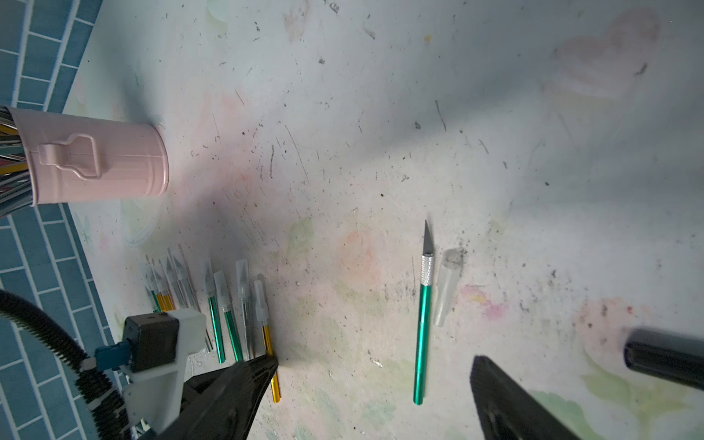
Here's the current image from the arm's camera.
To start with the leftmost of the two items in the image, which should the arm pick up, the pink cup or the translucent whitish protective cap at pixel x=451, y=266?
The pink cup
To make the pink cup bump the translucent whitish protective cap at pixel x=451, y=266 by a sideways shove, should the shove go leftward or rightward, as the camera sees it?
Rightward
With a gradient filter shading the upper part of the frame, which of the translucent whitish protective cap at pixel x=451, y=266 or the pink cup receives heavier shading?
The pink cup
A helper must lay a rope straight from the camera to one object. Which requires the longest rope, the pink cup or the translucent whitish protective cap at pixel x=451, y=266?
The pink cup
Does the pink cup fail to be nearer the camera than the translucent whitish protective cap at pixel x=451, y=266?
Yes
